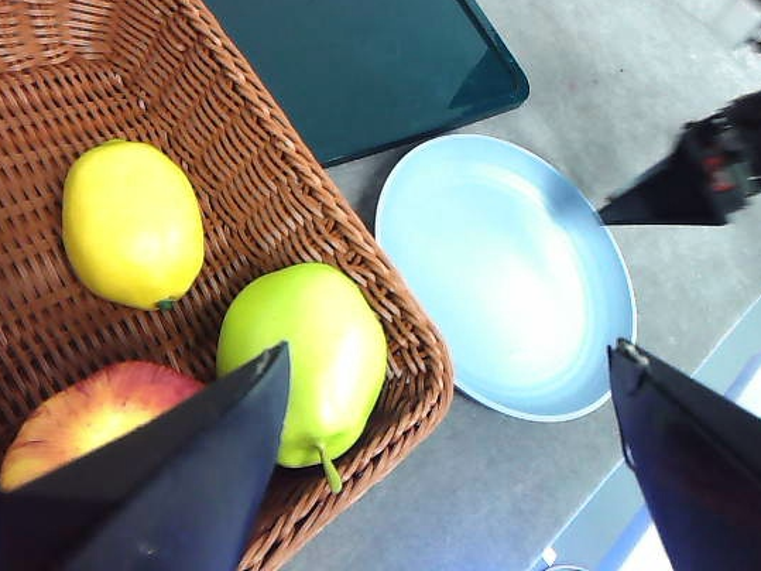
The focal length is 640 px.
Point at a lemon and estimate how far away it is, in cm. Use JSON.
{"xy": [133, 225], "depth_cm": 26.3}
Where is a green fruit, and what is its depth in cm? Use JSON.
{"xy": [302, 358], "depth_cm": 25.2}
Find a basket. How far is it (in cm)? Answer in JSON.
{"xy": [202, 133], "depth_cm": 33.5}
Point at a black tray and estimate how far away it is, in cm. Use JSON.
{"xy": [349, 41], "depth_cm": 46.3}
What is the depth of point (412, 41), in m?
0.498
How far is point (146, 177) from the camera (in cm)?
27.3
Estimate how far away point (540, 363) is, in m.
0.415
